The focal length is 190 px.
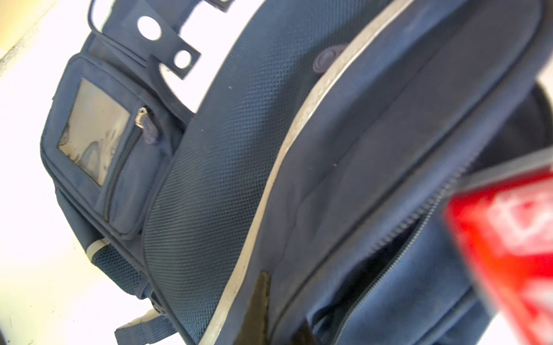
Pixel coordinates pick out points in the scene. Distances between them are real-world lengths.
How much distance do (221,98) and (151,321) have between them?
0.272 meters

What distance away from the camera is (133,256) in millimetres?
181

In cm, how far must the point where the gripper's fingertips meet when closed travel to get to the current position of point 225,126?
8.9

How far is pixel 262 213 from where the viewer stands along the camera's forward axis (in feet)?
0.388

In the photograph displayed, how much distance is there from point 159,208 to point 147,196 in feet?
0.110

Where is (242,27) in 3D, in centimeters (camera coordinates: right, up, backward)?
(-2.3, 9.3, -13.2)

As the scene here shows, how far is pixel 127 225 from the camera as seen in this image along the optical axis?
0.582 feet

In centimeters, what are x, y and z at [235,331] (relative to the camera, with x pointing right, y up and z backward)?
(-2.4, -8.6, -11.2)

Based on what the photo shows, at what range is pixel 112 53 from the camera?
0.615 ft

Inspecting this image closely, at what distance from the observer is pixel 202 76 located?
0.149 metres

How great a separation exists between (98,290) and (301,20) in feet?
1.244

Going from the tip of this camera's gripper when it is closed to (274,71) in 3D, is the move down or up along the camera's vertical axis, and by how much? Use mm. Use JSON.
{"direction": "up", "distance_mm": 104}

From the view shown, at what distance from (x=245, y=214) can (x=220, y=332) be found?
0.070 metres

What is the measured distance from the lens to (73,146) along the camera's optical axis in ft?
0.684

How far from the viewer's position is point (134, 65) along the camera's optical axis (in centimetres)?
17.5

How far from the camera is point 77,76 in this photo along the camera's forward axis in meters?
0.201

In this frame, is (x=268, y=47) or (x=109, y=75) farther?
(x=109, y=75)

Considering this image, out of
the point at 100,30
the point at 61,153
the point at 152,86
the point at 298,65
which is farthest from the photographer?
the point at 61,153

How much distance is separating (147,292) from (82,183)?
5.02 inches

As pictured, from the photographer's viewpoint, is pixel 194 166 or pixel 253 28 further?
pixel 194 166

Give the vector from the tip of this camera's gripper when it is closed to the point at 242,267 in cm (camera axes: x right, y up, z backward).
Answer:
(-2.1, -0.6, -2.9)

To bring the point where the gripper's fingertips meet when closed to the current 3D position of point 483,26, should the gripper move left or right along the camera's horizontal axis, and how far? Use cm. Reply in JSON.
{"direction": "right", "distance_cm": 5.8}

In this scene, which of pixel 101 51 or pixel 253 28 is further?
pixel 101 51

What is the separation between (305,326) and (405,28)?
98 millimetres

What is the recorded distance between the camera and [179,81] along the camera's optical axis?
6.18 inches

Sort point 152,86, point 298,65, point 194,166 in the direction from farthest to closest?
point 152,86 > point 194,166 > point 298,65

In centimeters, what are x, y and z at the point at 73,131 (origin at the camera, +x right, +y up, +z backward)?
(-22.1, 4.2, -20.9)
